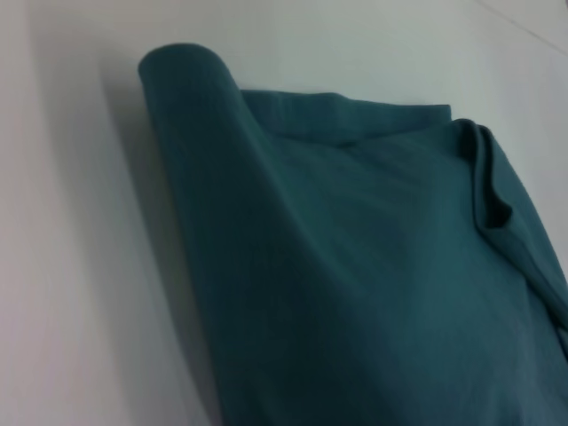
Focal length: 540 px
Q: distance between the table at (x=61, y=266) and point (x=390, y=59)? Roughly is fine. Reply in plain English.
In the real scene, the table at (x=61, y=266) and point (x=390, y=59) are separated by 25 cm, point to point.

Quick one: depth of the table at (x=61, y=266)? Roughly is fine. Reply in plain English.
The estimated depth of the table at (x=61, y=266) from the camera is 17 cm.

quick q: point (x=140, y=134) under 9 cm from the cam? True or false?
false

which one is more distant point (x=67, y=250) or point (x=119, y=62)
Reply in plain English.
From the camera's viewpoint, the farther of point (x=67, y=250) and point (x=119, y=62) is point (x=119, y=62).

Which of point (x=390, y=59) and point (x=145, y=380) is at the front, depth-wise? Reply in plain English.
In the depth comparison of point (x=390, y=59) and point (x=145, y=380), the closer one is point (x=145, y=380).

